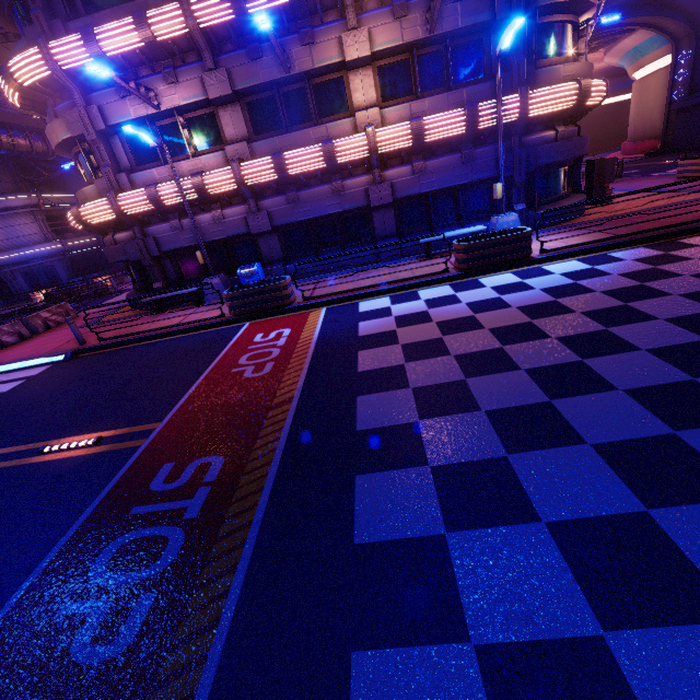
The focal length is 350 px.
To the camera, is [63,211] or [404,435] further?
[63,211]

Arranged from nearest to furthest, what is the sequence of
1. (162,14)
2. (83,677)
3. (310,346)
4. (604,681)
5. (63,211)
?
(604,681), (83,677), (310,346), (162,14), (63,211)

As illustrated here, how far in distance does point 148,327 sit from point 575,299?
13.6m

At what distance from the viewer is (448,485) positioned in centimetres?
392

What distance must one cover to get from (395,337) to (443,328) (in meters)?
1.08

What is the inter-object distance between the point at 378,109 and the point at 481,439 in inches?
497

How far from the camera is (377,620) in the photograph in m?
2.85

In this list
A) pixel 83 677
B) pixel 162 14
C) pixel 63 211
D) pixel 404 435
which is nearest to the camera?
pixel 83 677

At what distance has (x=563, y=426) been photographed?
436 cm

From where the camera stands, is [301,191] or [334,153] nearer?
[334,153]

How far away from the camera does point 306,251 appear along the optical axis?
1546 cm

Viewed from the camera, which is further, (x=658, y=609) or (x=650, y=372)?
(x=650, y=372)

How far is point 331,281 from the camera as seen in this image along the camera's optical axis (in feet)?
44.5

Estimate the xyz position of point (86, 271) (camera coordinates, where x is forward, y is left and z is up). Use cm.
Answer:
(3962, 2978, 885)

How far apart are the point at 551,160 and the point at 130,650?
16980 millimetres

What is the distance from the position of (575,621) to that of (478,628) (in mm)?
698

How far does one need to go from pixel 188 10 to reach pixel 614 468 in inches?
628

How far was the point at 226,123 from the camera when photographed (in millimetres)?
13281

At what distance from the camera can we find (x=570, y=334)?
6.39 metres

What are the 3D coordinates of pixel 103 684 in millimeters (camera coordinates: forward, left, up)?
(2852, 2009, -2722)

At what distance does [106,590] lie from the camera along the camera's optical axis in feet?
11.9

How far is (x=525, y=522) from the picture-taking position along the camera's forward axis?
3.34 metres

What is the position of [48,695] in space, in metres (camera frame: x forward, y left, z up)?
(2.86, 2.47, -2.82)
